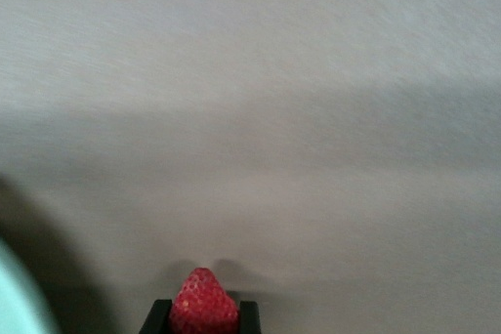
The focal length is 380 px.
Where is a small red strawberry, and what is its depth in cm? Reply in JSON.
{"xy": [202, 314], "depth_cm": 13.7}
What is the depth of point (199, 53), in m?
0.142
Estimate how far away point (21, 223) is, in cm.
16.5
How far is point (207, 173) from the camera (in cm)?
15.4
